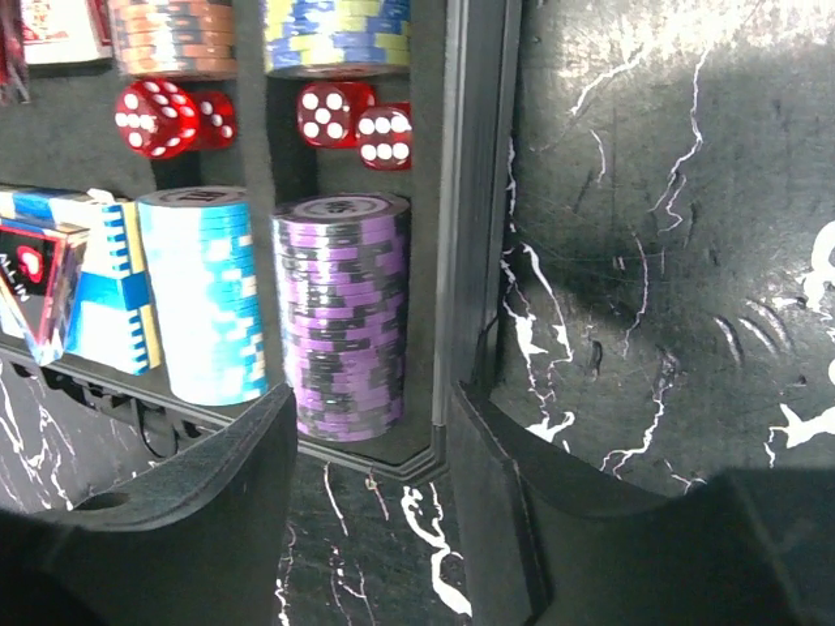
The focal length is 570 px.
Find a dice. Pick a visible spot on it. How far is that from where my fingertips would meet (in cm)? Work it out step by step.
Where the fingertips would meet: pixel (372, 391), depth ≈ 14.9 cm
Dice: pixel (334, 103), depth ≈ 16.5 cm
Forward = object depth - fingertip depth = 16.5 - 14.9 = 1.6 cm
Right of the fingertips ≈ -1.1 cm
Down from the fingertips ≈ -8.2 cm
Total distance = √(forward² + right² + down²) = √(1.6² + (-1.1)² + (-8.2)²) = 8.4 cm
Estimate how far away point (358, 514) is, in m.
0.27
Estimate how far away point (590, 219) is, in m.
0.18
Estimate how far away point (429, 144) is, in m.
0.15
